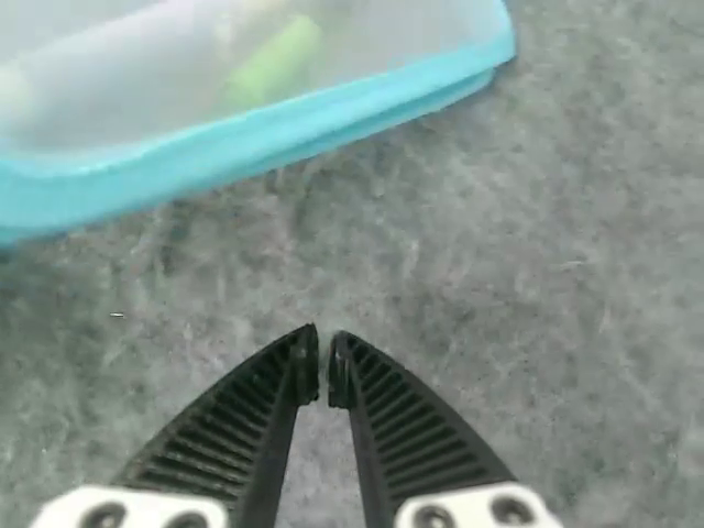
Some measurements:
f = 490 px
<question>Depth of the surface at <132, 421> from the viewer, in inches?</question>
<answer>It's about 7.3 in away.</answer>
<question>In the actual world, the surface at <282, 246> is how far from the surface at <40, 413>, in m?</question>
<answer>I get 0.108 m.</answer>
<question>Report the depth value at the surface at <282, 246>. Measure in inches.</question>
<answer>Depth: 7.8 in.</answer>
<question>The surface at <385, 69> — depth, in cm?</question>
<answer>Maybe 20.7 cm.</answer>
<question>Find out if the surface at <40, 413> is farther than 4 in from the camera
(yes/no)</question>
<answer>Yes.</answer>
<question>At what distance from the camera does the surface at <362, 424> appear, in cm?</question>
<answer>Depth: 10.0 cm.</answer>
